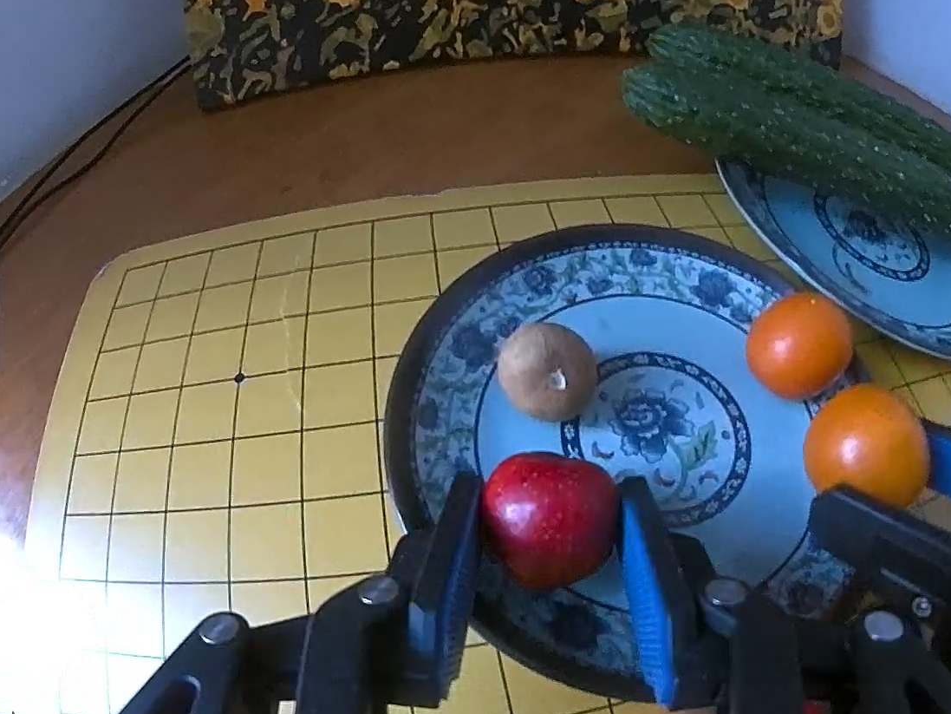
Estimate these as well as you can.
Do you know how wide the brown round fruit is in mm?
27

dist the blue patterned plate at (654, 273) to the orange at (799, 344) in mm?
60

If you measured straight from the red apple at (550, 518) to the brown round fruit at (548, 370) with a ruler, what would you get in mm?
41

